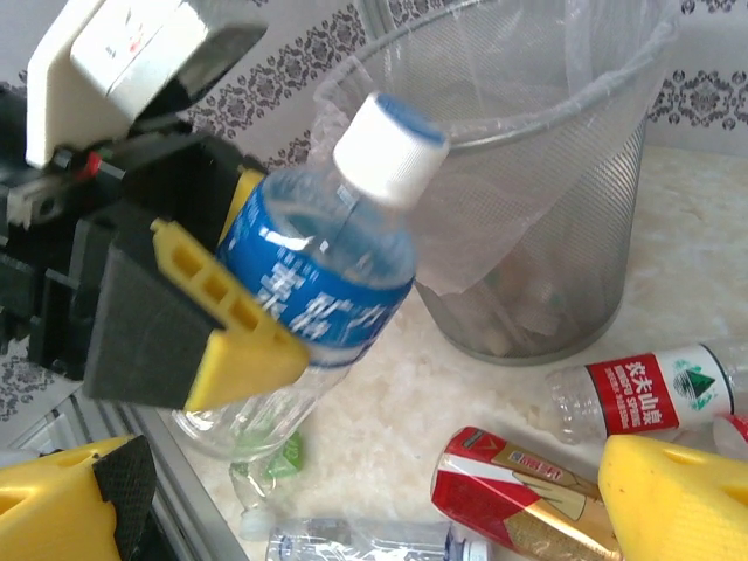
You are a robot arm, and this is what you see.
Along the hand's up/down axis, how far is the red-and-gold container seen at (514,491) from the gripper's pointing line?
down by 20.1 centimeters

What's the left-right separation from the fingertips to the red-and-gold container seen at (514,491)?
right by 10.0 centimeters

how much further does the gripper need to advance to be level with the blue-labelled bottle seen at (312,286)
5.8 centimeters

Check whether the bin seen at (551,233) sits less than 20 centimeters away from the jaw tips. Return a boolean.
false

How far must the arm move sideways so the gripper is aligned with the red-labelled bottle seen at (642,390)?
right by 20.8 centimeters

What's the end-effector-frame vertical offset between the gripper's line and the blue-labelled bottle seen at (312,286)?
up by 1.1 centimeters

